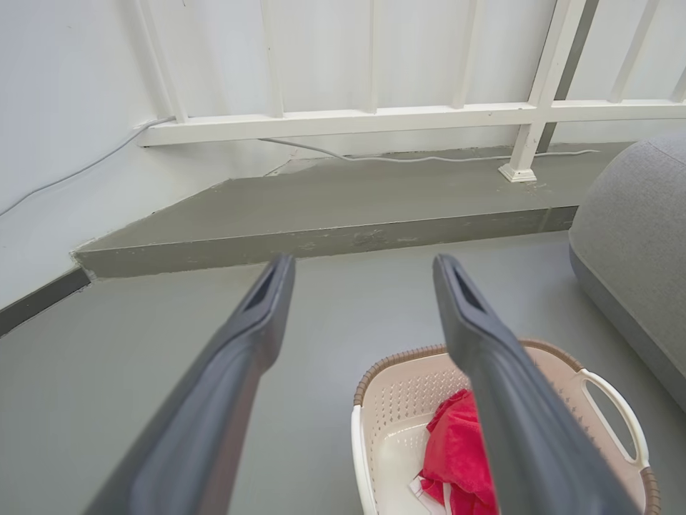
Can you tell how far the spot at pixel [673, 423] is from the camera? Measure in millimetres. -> Roughly 487 millimetres
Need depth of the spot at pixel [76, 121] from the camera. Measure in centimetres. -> Roughly 58.5 centimetres
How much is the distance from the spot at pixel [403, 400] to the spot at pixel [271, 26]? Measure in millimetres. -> Roughly 646 millimetres
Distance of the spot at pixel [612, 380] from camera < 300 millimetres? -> No
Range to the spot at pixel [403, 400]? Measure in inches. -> Roughly 19.0 inches
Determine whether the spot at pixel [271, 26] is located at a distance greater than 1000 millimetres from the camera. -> No
